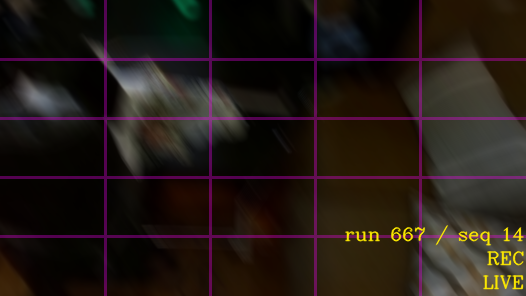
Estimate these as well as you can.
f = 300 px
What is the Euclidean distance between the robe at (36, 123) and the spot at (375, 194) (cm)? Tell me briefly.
About 96.0 cm, straight-line.
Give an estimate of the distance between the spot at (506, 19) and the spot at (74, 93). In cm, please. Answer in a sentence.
The distance is about 138.6 cm.
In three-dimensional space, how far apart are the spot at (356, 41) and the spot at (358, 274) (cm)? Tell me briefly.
Straight line: 91.8 cm.
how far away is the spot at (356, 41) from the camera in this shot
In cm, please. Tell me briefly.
About 10.0 cm from the camera.
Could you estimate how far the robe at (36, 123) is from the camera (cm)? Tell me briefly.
Approximately 59.0 cm.
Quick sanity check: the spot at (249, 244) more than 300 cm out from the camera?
no
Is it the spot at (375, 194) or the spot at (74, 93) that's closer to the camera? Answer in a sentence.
The spot at (74, 93) is closer to the camera.
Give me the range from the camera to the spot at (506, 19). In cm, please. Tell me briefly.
Somewhere near 105.5 cm.
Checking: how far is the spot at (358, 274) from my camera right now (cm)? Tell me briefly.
Roughly 88.3 cm.
